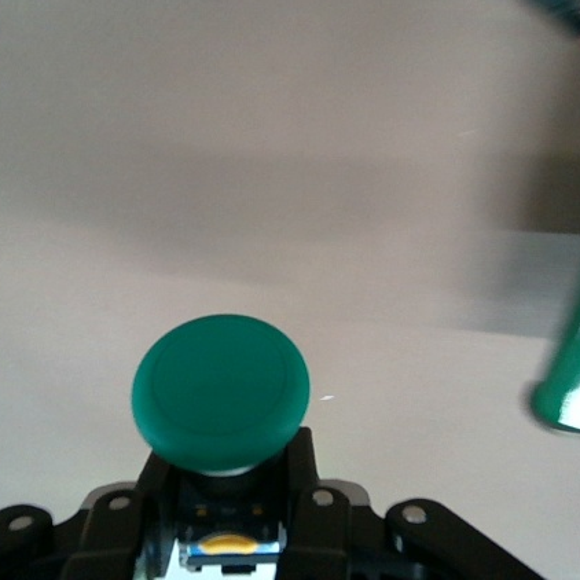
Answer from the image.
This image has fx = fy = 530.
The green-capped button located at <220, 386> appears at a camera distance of 12.2 cm.
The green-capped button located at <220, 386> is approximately 4.1 cm in width.
